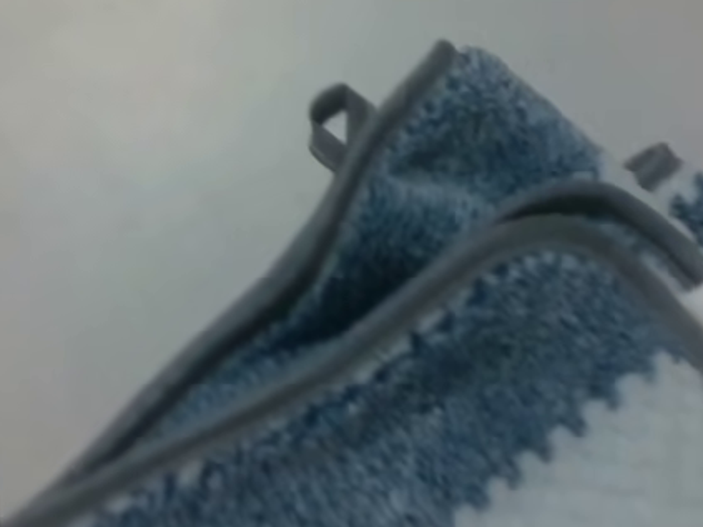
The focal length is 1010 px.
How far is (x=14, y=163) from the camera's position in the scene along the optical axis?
0.925ft

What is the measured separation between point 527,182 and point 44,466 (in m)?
0.146

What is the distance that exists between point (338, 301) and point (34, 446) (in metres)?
0.090

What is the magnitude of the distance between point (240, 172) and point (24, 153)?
2.39 inches

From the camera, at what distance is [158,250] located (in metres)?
0.274

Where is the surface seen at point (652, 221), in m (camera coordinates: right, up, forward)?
(0.075, 0.010, 0.253)

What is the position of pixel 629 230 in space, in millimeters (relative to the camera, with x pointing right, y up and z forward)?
(69, 8, 253)

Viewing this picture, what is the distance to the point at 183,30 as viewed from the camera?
284mm

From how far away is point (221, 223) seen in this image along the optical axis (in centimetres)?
27.4

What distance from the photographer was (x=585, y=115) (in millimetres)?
271

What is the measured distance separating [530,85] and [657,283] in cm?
6.3

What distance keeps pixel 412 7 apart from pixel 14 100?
0.114 metres

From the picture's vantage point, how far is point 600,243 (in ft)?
0.826

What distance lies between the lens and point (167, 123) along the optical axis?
280 millimetres

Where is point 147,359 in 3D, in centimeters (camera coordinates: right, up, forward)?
(-5.4, -2.6, 26.9)

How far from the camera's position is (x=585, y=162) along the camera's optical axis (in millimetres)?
259

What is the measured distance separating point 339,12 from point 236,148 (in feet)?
0.157

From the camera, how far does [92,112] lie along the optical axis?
282 mm
